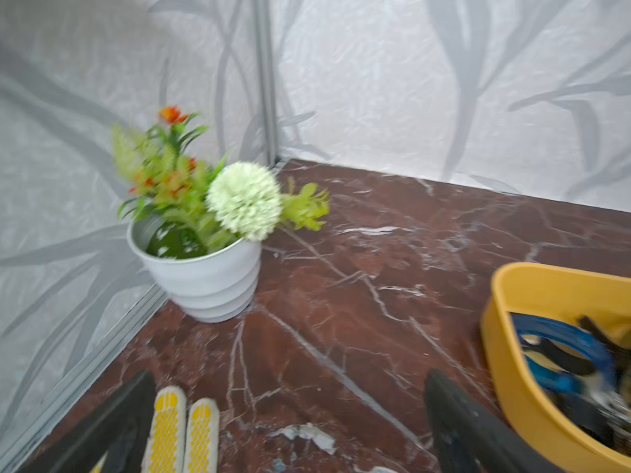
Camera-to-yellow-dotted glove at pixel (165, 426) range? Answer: 220 millimetres
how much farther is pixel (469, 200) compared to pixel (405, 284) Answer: 141 millimetres
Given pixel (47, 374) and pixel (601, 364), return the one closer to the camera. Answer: Pixel (601, 364)
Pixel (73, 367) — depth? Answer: 288 millimetres
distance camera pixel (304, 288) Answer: 343 millimetres
